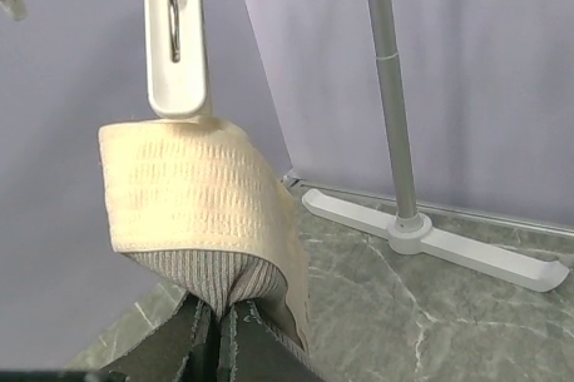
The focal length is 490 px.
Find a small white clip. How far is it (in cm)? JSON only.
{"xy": [174, 8], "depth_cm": 12.6}
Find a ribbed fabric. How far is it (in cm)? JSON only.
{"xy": [199, 207], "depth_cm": 12.3}
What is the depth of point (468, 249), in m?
0.58
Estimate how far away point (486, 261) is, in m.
0.56
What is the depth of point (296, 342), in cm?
14.2
